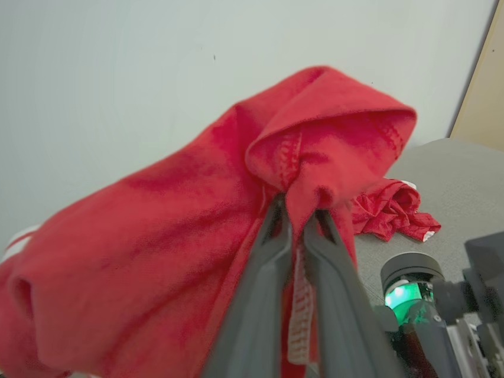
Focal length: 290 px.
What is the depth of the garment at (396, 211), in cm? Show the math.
Real span ≈ 9.1 cm
Endpoints: (396, 231), (397, 180)
Span in the image = sqrt((397 - 396)^2 + (231 - 180)^2) = 51 px
Distance = focal length * real span / span in the image = 290 * 9.1 / 51 = 51.7 cm
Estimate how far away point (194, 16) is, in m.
0.50
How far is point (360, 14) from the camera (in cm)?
76.9
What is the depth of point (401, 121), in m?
0.11
